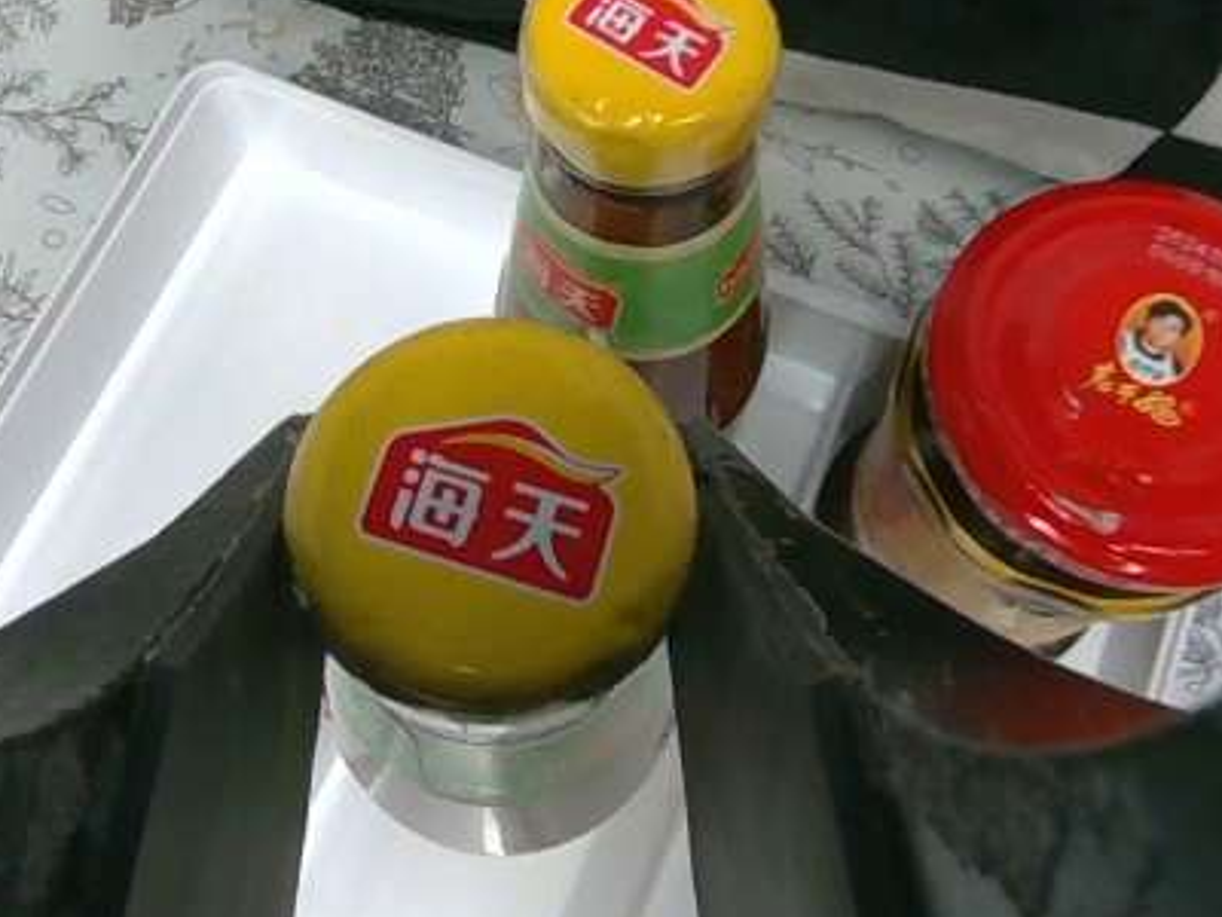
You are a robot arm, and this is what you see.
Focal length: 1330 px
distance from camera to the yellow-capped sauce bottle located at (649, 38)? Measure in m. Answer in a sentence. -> The z-distance from the camera to the yellow-capped sauce bottle located at (649, 38) is 0.165 m.
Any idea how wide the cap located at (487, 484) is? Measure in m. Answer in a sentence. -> The physical width of the cap located at (487, 484) comes out to 0.034 m.
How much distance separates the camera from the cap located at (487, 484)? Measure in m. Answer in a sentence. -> The depth at the cap located at (487, 484) is 0.107 m.
